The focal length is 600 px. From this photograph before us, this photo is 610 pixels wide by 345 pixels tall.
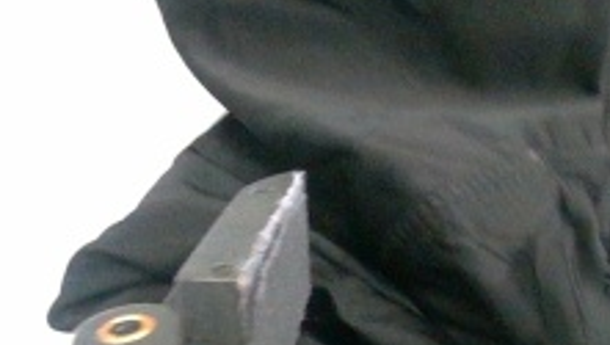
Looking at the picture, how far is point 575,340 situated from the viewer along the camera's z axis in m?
0.112

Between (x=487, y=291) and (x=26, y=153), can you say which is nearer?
(x=487, y=291)

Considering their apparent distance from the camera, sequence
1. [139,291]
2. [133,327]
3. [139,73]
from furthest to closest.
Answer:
[139,73]
[139,291]
[133,327]

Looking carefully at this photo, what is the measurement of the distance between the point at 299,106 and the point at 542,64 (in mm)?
73

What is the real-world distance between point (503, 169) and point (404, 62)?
1.62 inches

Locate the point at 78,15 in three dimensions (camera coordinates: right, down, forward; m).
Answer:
(-0.069, -0.049, 0.199)

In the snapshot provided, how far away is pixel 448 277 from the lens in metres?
0.113

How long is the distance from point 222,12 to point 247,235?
0.257 feet

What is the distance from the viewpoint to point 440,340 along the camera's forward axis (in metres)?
0.113

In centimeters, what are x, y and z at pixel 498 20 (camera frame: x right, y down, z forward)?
(5.1, -4.1, 15.3)

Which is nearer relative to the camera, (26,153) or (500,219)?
(500,219)

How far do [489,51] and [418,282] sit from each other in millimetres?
71

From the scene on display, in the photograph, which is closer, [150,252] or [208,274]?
[208,274]

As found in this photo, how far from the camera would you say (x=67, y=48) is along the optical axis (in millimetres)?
190

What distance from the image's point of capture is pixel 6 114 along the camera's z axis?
0.561 feet

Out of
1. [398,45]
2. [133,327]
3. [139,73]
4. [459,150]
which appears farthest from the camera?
[139,73]

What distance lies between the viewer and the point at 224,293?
0.066m

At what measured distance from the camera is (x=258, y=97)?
12.9 cm

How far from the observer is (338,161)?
122 mm

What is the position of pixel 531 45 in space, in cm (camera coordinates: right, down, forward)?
(6.1, -3.5, 15.5)

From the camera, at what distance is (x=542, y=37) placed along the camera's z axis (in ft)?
0.509

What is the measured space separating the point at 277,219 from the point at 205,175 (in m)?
0.049

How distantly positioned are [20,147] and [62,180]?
0.015 m
